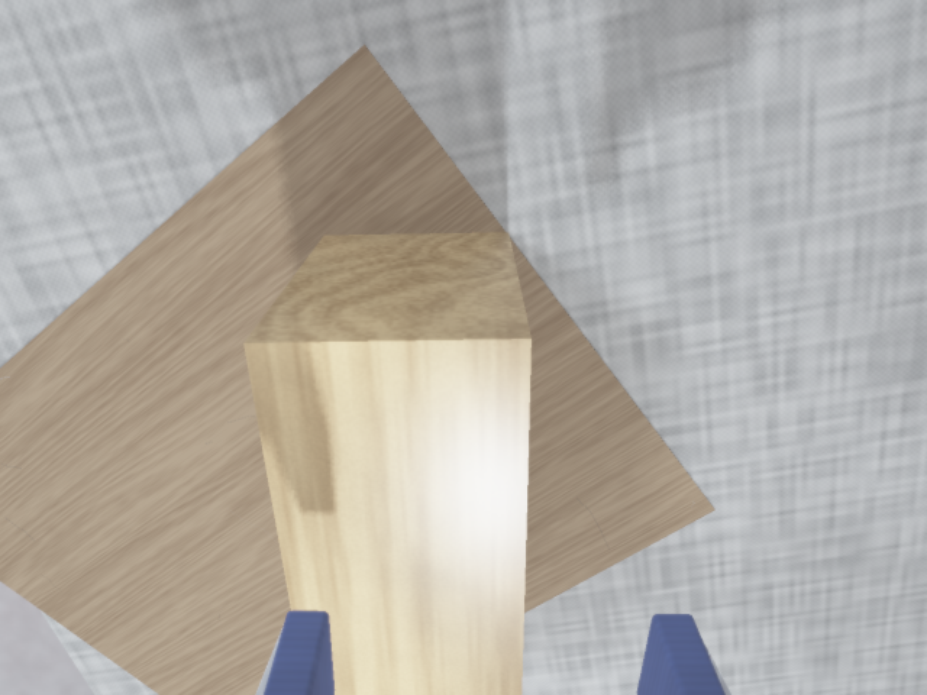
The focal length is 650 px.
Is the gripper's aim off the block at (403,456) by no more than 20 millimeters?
No
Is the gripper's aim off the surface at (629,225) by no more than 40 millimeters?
No
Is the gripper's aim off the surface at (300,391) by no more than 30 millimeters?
No
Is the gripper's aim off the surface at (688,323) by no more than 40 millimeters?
No
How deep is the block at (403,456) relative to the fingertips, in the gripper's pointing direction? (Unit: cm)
The block at (403,456) is 3.0 centimeters ahead.
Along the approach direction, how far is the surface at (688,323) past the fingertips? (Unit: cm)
That'd be 11.3 centimeters.
